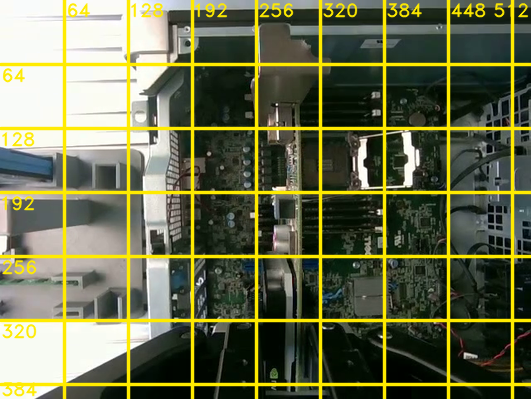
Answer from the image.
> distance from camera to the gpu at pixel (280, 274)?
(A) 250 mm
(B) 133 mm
B
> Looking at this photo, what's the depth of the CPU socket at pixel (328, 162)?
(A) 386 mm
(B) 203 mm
A
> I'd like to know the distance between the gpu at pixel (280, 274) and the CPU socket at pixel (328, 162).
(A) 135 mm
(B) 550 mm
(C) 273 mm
C
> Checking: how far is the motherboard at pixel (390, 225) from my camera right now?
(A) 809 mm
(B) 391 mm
B
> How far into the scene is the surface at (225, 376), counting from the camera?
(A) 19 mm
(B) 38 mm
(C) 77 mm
C
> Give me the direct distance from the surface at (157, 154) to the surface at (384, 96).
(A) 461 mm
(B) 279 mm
B
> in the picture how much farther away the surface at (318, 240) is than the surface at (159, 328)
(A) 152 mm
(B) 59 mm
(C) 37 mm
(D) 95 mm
A
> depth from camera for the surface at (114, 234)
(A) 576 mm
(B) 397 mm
B
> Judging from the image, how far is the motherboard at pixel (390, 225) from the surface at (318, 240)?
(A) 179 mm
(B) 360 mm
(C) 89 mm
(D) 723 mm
C
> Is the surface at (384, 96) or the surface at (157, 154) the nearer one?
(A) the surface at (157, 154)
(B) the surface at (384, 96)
A
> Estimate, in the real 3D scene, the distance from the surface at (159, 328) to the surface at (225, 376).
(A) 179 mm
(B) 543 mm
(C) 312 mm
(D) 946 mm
A
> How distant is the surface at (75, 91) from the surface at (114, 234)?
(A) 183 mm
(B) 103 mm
A
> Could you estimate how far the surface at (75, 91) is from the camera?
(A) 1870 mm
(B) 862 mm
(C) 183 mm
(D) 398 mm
D
